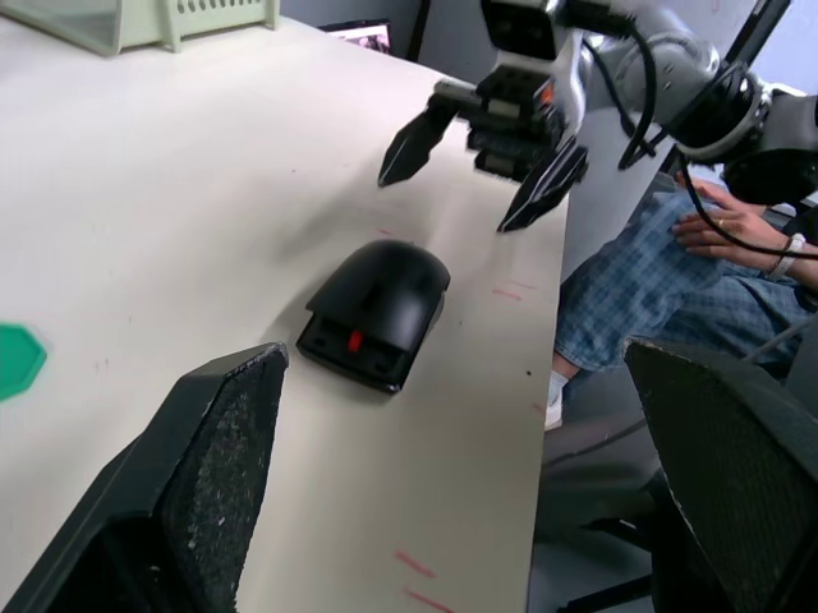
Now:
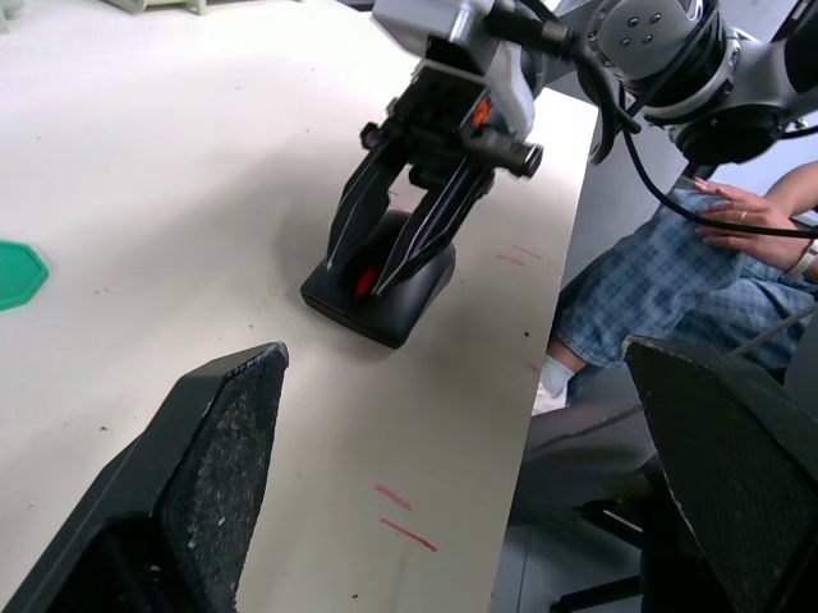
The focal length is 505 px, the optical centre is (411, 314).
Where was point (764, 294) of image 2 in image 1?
[748, 290]
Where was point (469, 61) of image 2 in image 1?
moved
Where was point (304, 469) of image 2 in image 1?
[311, 530]
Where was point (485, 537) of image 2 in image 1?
[492, 583]
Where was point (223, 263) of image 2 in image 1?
[215, 318]
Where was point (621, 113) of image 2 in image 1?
moved
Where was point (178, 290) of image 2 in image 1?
[172, 351]
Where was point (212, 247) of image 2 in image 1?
[203, 301]
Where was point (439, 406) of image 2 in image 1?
[438, 451]
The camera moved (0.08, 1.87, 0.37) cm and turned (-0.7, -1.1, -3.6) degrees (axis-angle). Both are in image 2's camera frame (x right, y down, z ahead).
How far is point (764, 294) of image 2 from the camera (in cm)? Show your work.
In image 1: (748, 290)
Lens distortion: small
With the camera's turn undone = (748, 290) rotated by (0.7, 1.1, 3.6) degrees = (763, 305)
Disparity in y = 305 - 294 = 11 px
Pixels from centre = 305 - 314 = -9 px
Depth = (focal length · move down - pixels from centre · move ahead) / disparity = (505 · 1.87 - (-9) · 0.37) / 11 = (944.35 - (-3.33)) / 11 = 947.68 / 11 = 86.2 cm
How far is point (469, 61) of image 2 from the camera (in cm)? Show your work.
In image 1: it moved, so can't triangulate
Depth by eye ≈ 20.2 cm
